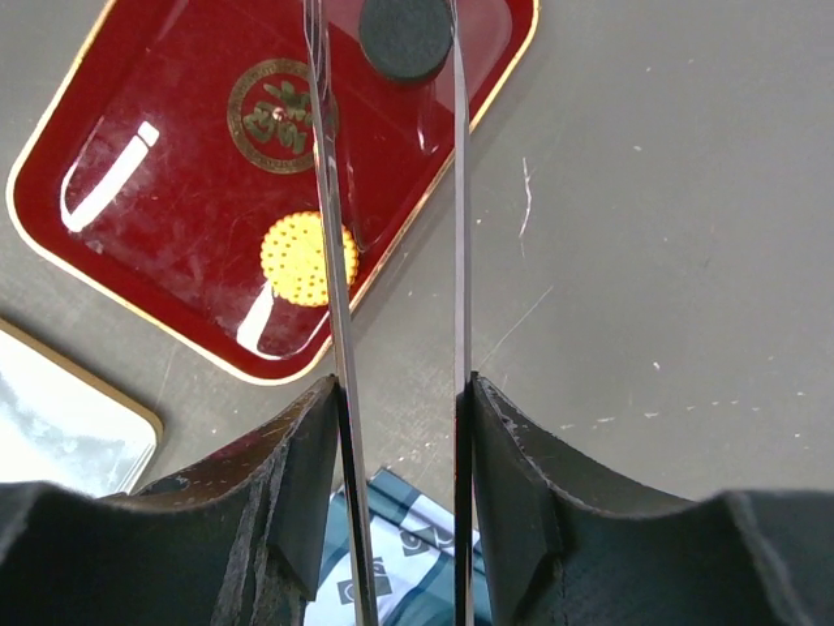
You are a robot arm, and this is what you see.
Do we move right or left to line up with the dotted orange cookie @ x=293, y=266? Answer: Should be left.
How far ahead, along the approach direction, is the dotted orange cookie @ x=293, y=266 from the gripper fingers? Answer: 10 cm or so.
